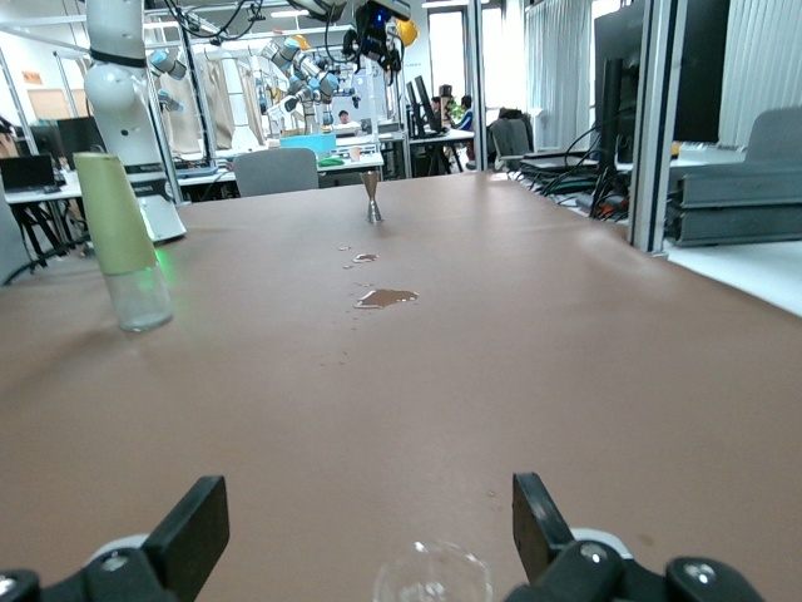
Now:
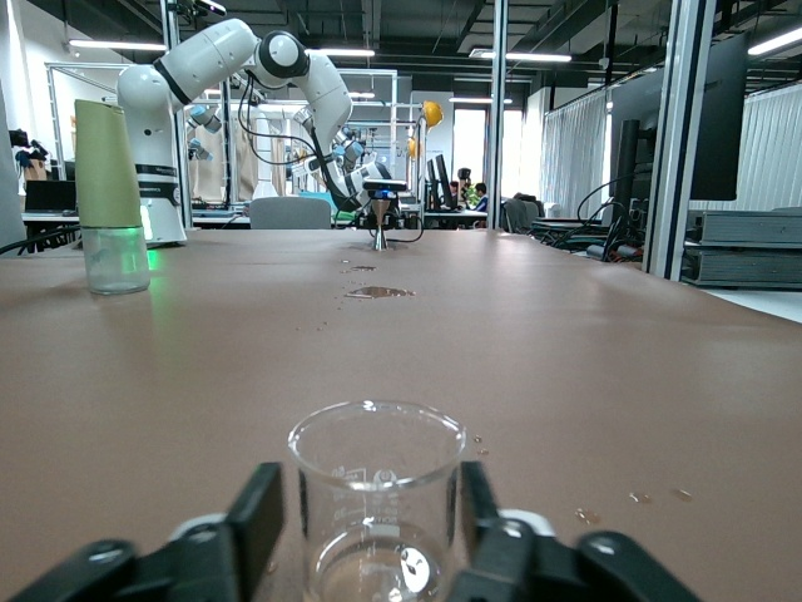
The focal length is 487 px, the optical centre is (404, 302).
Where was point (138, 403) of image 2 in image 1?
hidden
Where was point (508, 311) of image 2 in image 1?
[505, 314]
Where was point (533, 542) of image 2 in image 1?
on the gripper
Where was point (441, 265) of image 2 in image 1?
[437, 243]
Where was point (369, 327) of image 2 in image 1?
[385, 356]
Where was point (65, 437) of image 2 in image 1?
hidden
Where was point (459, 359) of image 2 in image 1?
[468, 393]
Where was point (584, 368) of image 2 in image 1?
[575, 393]
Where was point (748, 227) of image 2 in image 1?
[727, 187]
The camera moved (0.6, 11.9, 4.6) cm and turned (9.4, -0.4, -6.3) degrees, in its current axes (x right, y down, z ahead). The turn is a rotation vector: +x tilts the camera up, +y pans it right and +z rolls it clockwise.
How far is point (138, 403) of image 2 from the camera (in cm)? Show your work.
Match in image 1: hidden, so can't triangulate
Depth: about 29.7 cm
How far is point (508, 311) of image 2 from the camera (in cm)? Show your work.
Match in image 1: (505, 314)
Lens distortion: small
With the camera's turn undone = (505, 314) rotated by (-9.4, 0.4, 6.3) degrees = (504, 406)
Disparity in y = 406 - 311 = 95 px
Pixels from centre = 406 - 302 = 104 px
Depth = (focal length * move down - pixels from centre * move ahead) / disparity = (487 * 11.9 - 104 * 4.6) / 95 = (5795.3 - 478.4) / 95 = 5316.9 / 95 = 56.0 cm
